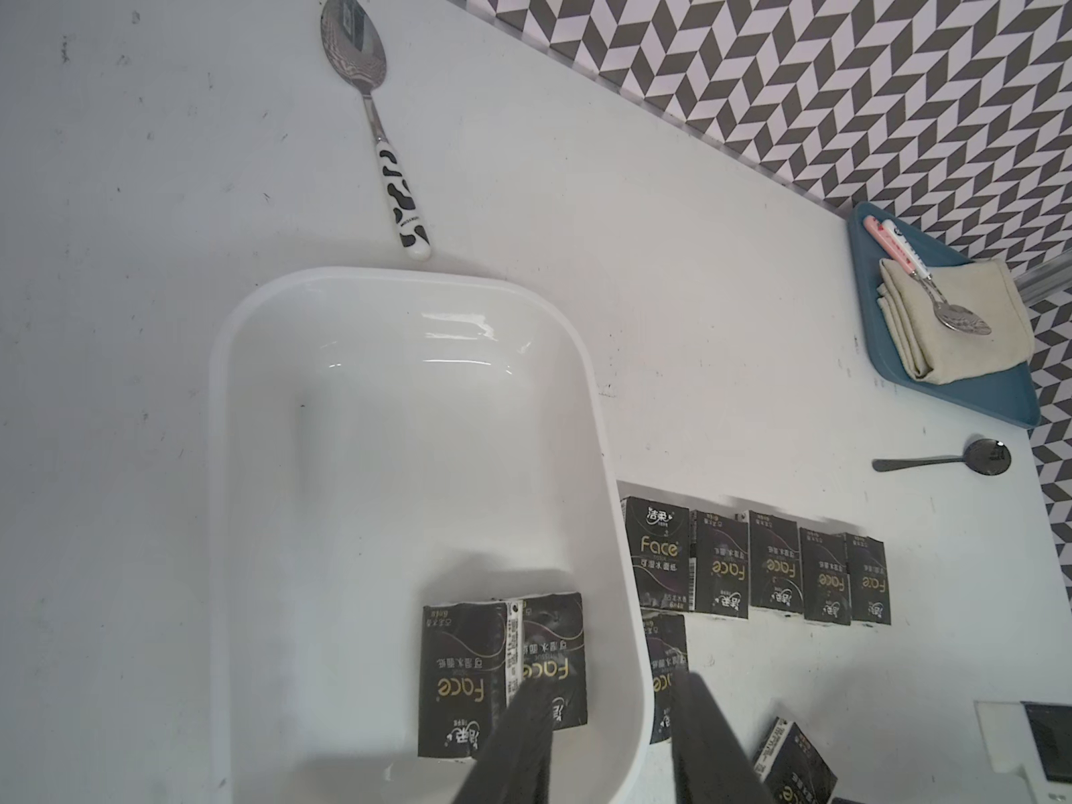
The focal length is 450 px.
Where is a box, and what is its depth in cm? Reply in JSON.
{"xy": [396, 276], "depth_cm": 22.2}
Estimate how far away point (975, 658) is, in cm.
42.6
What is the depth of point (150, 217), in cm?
24.1
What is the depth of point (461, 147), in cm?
34.4
